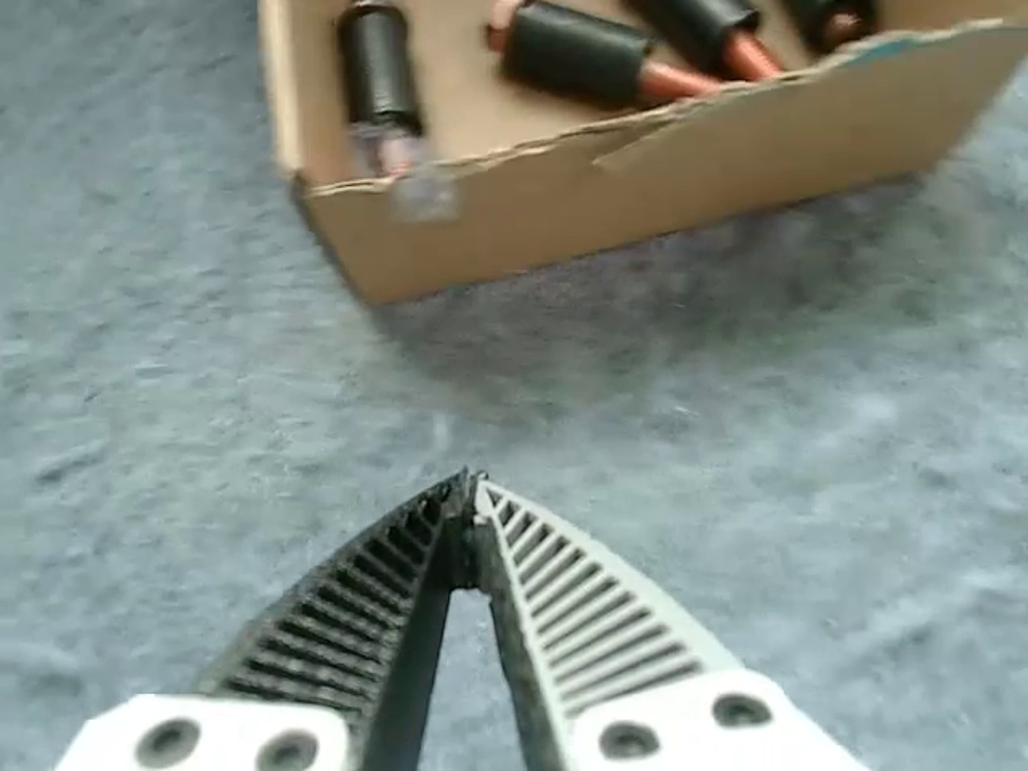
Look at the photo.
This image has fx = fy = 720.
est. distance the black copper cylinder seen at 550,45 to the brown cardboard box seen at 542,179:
6.5 cm.
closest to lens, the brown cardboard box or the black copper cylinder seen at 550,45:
The brown cardboard box.
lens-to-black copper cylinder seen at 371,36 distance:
18.9 cm.
